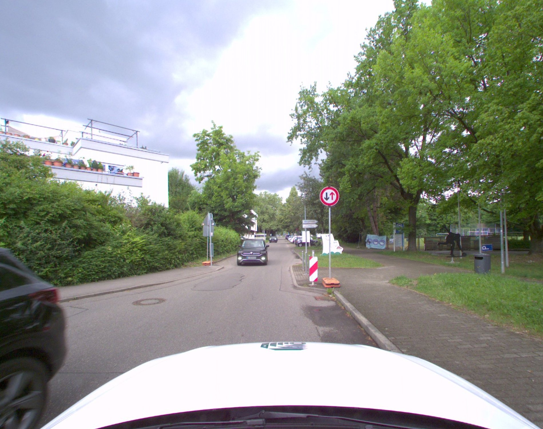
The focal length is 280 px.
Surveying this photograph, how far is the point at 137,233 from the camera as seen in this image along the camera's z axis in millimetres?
12182

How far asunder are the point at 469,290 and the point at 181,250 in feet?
42.2

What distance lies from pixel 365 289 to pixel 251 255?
9.64 meters

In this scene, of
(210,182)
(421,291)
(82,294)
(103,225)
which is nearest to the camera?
(82,294)

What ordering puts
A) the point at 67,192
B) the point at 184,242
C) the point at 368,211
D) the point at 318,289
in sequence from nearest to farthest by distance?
the point at 318,289, the point at 67,192, the point at 184,242, the point at 368,211

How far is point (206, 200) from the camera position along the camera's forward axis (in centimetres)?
3255

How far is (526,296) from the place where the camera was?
4547mm

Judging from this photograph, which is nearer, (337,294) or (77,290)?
(77,290)

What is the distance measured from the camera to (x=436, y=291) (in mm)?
6186

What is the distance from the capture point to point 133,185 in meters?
18.6

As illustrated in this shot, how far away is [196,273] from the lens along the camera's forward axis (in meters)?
12.3

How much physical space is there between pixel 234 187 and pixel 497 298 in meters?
30.0

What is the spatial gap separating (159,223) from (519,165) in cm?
1550

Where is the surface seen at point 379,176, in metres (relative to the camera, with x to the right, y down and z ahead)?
(10.08, -3.48, 25.96)

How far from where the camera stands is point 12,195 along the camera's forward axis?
7929 mm

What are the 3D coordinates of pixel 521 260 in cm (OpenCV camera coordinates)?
(1520, 276, 1624)

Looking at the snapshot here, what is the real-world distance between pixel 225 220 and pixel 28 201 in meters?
22.6

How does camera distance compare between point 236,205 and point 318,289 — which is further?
point 236,205

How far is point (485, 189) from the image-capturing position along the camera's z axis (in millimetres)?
13154

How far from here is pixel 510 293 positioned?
495 cm

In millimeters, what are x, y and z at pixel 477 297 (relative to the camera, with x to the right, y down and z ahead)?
(3874, 1528, 4977)

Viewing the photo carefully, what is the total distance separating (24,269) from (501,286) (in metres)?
7.69

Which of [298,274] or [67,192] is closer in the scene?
[67,192]
